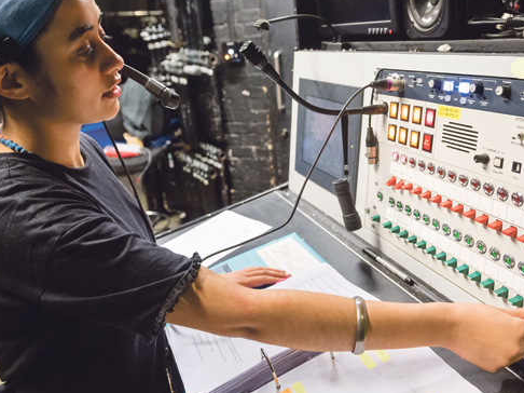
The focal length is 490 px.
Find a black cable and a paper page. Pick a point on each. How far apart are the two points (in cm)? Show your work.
Black cable: at (304, 184), depth ≈ 88.3 cm
Paper page: at (217, 235), depth ≈ 107.1 cm
Offset in the image plane ≈ 21.7 cm
Depth offset = 107.1 - 88.3 = 18.8 cm
Total distance = √(offset in the image plane² + depth offset²) = √(21.7² + 18.8²) = 28.7 cm
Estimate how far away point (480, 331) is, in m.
0.623
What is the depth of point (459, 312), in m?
0.638
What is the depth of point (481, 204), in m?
0.706
